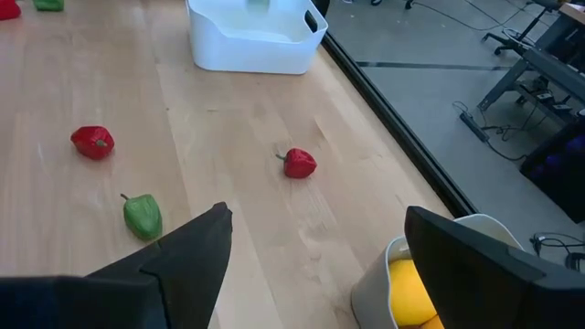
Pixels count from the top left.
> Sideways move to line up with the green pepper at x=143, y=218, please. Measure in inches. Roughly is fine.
5 to the left
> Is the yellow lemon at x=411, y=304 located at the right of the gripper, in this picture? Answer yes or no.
Yes.
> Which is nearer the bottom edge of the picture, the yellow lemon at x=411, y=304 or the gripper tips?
The yellow lemon at x=411, y=304.
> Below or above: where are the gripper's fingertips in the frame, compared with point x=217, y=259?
Above.
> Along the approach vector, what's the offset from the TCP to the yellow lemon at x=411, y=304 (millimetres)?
79
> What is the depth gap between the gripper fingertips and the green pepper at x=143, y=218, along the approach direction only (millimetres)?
113
